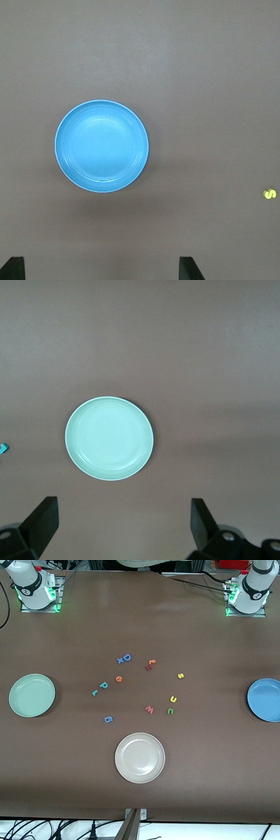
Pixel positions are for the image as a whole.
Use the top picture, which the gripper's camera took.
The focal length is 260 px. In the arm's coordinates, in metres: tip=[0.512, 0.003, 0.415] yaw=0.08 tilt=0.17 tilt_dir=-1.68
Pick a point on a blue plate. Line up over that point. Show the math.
Blue plate: at (101, 145)
Spot straight below the gripper: (120, 144)
Error right in the image: about -0.041 m
Error up in the image: about -0.001 m
Image right, in the arm's axes = (cos(yaw), sin(yaw)) = (cos(0.08), sin(0.08)) = (0.997, 0.080)
Image up, in the arm's axes = (-sin(yaw), cos(yaw)) = (-0.080, 0.997)
Move = error right * image right + error up * image up = -0.041 * (0.997, 0.080) + (-0.001) * (-0.080, 0.997) = (-0.041, -0.004) m
New position = tip + move = (0.512, 0.003) + (-0.041, -0.004) = (0.471, -0.001) m
Length of the move = sqrt((-0.041)^2 + (-0.004)^2) = 0.041 m
Lined up before moving (within 0.02 m)? 0.041 >= 0.02, so no
